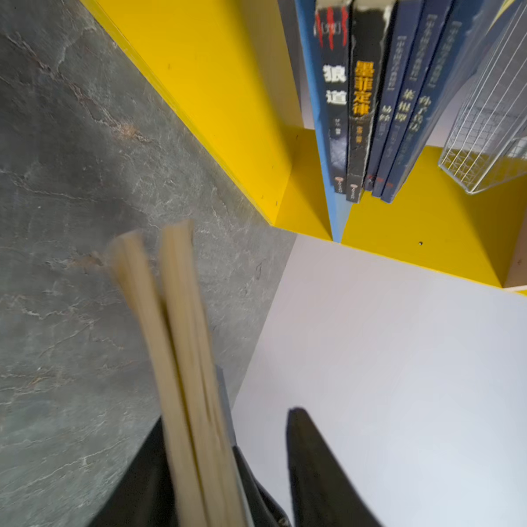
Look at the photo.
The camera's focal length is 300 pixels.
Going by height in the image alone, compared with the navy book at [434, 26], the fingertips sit lower.
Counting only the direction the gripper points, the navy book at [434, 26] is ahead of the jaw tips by 7 centimeters.
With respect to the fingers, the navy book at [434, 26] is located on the right.
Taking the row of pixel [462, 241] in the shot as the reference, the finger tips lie below it.
